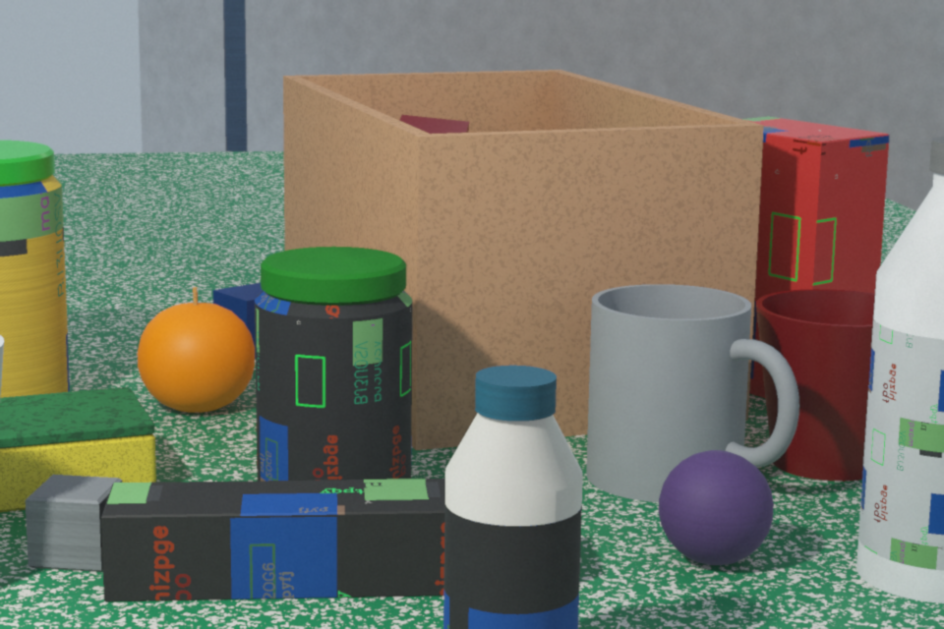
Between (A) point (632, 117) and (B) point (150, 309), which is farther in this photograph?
(B) point (150, 309)

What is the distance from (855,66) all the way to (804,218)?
3.738 metres

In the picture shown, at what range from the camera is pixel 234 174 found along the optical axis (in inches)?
73.47

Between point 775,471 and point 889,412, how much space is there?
0.592 ft

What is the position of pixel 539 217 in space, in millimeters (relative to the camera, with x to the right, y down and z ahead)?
(36, -52, 972)

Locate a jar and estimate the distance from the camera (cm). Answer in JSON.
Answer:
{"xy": [333, 366], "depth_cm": 86.0}

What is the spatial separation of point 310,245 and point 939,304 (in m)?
0.516

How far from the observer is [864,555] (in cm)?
80.5

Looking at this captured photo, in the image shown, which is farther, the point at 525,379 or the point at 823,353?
the point at 823,353

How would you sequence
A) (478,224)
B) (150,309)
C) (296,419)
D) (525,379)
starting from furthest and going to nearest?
(150,309) > (478,224) > (296,419) > (525,379)

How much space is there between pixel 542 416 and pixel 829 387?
300mm

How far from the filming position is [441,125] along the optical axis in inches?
46.80

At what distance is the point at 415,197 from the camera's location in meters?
0.951

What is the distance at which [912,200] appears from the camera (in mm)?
4611

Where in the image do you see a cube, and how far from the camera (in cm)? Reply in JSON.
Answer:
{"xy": [67, 523], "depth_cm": 79.7}

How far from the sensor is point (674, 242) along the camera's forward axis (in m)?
1.002

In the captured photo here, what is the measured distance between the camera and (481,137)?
0.950 metres

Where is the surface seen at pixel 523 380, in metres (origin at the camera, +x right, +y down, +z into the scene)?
(0.019, 0.024, 0.665)

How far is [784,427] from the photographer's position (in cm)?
88.1
